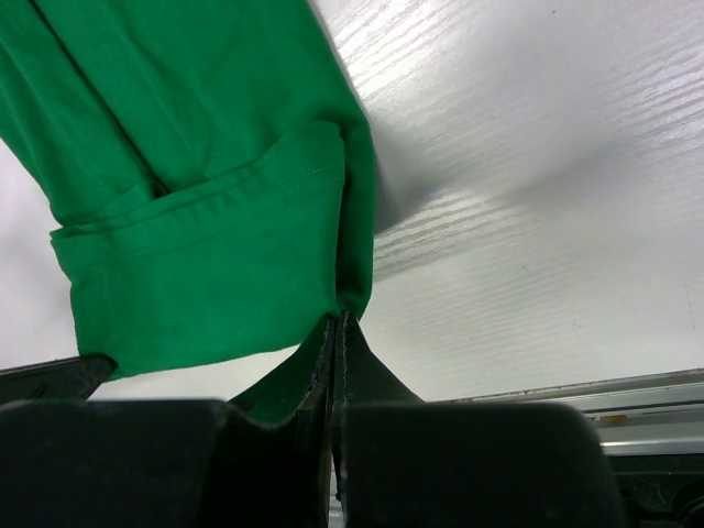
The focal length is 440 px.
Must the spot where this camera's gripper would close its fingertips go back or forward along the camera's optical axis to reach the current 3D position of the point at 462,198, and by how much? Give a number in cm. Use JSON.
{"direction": "forward", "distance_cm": 3.1}

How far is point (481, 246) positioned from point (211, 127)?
13.8 centimetres

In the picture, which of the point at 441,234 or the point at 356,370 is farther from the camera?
the point at 441,234

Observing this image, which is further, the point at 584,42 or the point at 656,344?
the point at 656,344

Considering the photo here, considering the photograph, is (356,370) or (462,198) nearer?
(356,370)

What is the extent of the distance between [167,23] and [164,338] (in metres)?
0.181

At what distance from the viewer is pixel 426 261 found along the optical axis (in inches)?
7.99

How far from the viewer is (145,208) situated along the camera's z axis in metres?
0.246

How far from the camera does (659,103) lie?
0.449ft

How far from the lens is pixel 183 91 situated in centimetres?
20.4

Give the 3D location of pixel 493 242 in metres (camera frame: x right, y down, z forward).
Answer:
(0.059, -0.010, 0.185)

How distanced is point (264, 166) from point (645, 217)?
15.8 centimetres

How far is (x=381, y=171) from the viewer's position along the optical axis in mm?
188

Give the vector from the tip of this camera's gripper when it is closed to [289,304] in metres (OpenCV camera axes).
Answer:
(-0.028, 0.000, 0.078)

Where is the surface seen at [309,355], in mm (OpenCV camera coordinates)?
(-11, 21, 103)

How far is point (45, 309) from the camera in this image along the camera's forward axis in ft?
1.290

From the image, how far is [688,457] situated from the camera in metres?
0.200

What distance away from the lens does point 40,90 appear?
0.766 feet

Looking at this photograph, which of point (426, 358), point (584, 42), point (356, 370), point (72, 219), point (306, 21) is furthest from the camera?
point (72, 219)

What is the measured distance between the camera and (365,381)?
8.7 cm

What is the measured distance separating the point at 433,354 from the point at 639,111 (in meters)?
0.143

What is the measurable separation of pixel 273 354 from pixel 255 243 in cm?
9.4

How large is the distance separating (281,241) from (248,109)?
6.4 centimetres

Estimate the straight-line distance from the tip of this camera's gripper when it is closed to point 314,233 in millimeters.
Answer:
69

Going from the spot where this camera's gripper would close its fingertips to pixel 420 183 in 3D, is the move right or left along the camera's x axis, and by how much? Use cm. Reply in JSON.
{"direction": "right", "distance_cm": 3.3}

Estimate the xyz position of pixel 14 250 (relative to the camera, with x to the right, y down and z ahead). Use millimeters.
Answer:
(-283, -14, 358)

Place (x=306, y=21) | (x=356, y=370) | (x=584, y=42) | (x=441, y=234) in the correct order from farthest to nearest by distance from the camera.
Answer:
(x=441, y=234) > (x=306, y=21) > (x=584, y=42) > (x=356, y=370)
